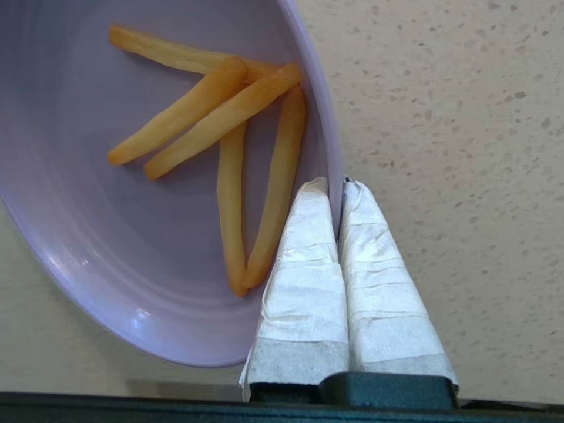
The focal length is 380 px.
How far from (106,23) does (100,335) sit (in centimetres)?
19.1

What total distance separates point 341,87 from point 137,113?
0.328ft

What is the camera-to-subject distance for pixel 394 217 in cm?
20.1

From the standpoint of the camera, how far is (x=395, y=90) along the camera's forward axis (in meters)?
0.179

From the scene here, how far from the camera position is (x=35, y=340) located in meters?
0.262

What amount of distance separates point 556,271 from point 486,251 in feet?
0.134

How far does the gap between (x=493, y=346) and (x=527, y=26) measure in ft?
0.574

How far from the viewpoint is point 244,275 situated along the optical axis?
0.176 meters

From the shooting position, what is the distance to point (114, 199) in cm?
20.3

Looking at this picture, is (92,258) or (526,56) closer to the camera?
(526,56)

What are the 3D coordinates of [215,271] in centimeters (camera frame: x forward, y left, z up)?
(19.5, 3.4, -3.1)

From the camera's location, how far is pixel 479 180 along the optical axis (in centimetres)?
18.8

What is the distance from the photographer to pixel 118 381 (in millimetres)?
267

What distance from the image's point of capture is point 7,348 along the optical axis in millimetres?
268

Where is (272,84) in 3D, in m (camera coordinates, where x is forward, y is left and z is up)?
(0.143, 0.003, 0.048)

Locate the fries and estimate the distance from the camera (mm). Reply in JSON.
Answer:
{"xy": [232, 153], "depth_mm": 168}

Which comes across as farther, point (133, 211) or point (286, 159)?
point (133, 211)

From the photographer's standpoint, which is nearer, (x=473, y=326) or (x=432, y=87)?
(x=432, y=87)
